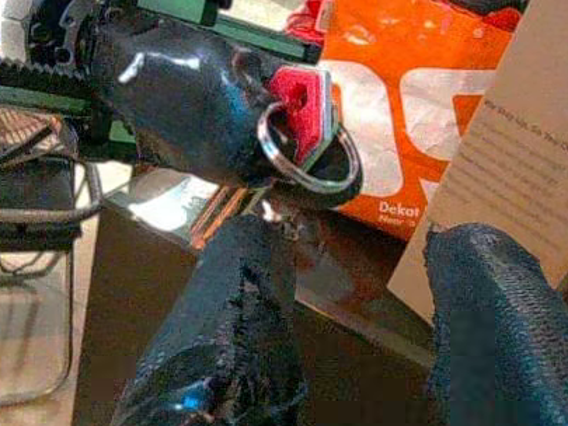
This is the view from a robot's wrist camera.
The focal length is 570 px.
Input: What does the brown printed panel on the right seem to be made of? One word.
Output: Cardboard
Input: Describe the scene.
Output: Two dark, textured gripper fingers reach up from the bottom over a dark brown surface. Above them is a shiny black object with a red piece and a metal ring in front of it. An orange bag with white lettering and a brown printed panel are on the right, and part of a metal-framed piece of furniture is on the left.
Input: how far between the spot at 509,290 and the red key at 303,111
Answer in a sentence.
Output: Measured point to point, the spot at 509,290 and the red key at 303,111 are 0.043m apart.
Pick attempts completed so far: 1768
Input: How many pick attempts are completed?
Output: 1768 pick attempts
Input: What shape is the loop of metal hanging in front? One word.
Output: Ring
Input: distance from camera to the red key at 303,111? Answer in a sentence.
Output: The camera depth at the red key at 303,111 is 0.094m.
